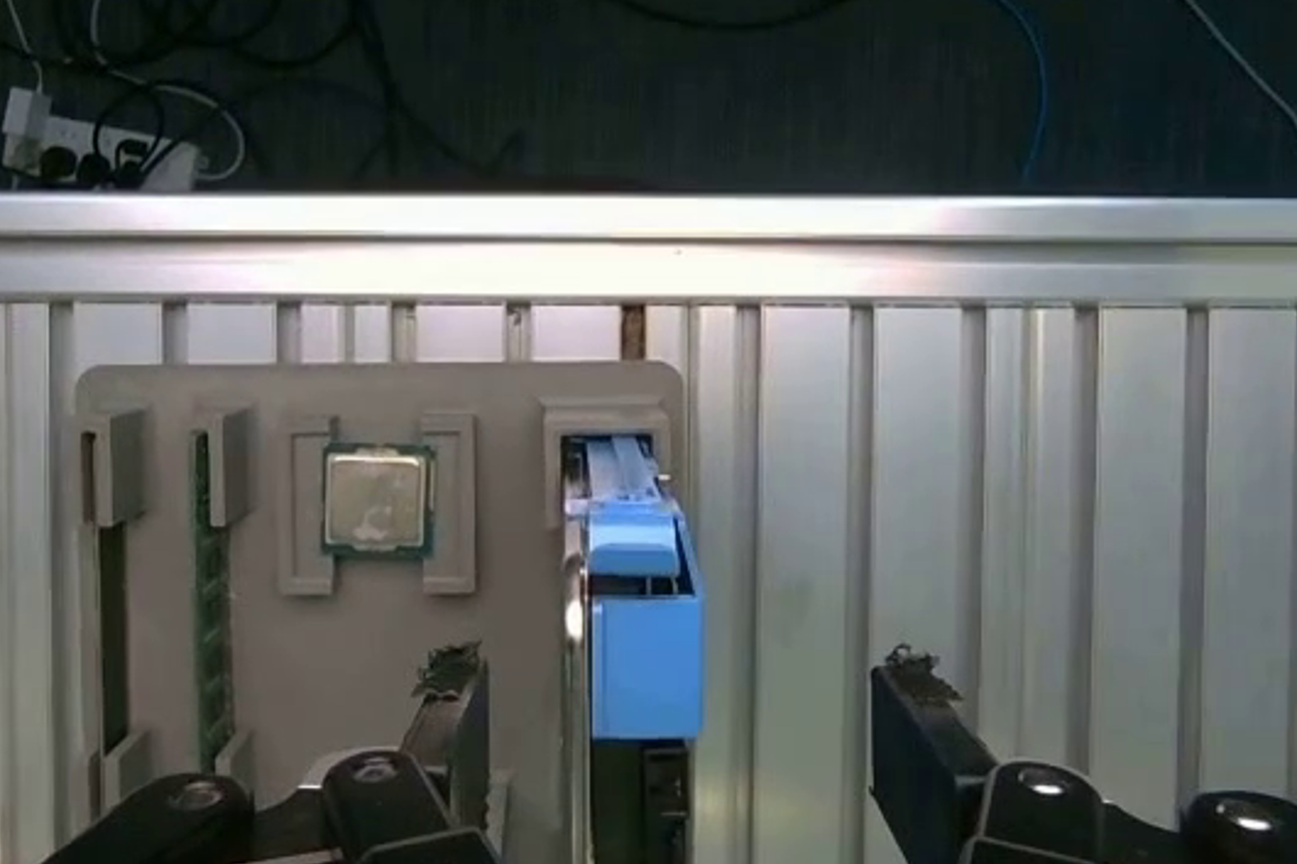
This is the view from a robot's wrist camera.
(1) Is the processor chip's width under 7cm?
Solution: yes
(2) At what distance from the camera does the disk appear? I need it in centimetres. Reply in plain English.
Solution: Roughly 17.8cm.
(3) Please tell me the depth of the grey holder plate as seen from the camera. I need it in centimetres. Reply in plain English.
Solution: The camera is 32.8cm from the grey holder plate.
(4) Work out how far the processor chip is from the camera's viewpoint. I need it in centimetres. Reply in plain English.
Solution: Depth: 31.5cm.
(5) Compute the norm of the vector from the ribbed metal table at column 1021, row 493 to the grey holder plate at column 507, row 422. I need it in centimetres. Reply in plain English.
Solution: Just about 18.1cm.
